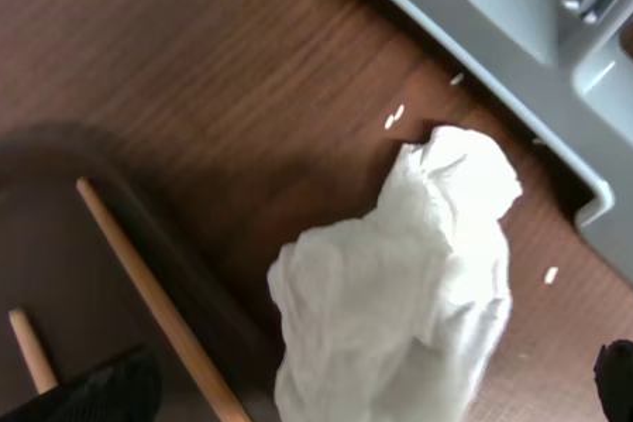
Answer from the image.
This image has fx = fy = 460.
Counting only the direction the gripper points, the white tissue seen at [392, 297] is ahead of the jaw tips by 0.039 m.
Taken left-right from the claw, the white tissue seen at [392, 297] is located 0.004 m right.
